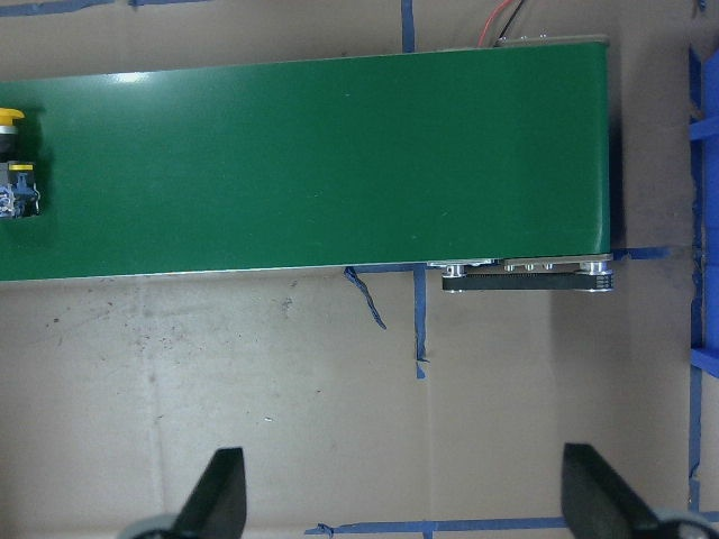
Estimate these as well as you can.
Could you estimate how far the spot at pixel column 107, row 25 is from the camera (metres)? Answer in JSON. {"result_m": 0.453}
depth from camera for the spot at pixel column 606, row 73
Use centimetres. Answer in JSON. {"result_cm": 37.4}
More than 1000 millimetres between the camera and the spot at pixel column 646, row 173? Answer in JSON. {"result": false}
